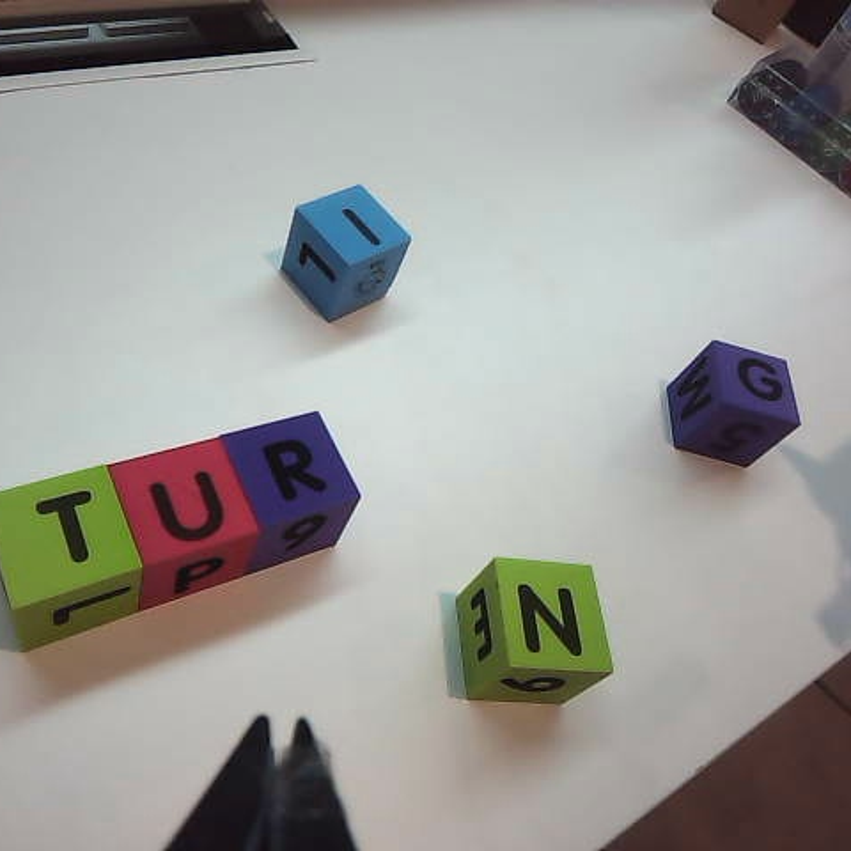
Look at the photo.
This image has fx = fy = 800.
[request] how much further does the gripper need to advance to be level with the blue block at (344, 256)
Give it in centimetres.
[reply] 38.0 cm or so.
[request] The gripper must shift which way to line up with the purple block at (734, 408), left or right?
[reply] My answer: right.
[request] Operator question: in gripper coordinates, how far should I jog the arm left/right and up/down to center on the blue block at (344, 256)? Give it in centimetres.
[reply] The alignment correction needed for the blue block at (344, 256) in gripper coordinates is 0.2 cm left and 5.6 cm down.
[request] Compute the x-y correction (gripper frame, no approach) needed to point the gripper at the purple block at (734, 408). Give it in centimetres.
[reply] The gripper should go 22.5 cm right and 13.9 cm down.
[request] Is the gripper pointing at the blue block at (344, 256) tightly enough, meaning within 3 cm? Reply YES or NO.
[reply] NO
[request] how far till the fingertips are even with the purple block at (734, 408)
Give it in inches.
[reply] 13.9 in forward.
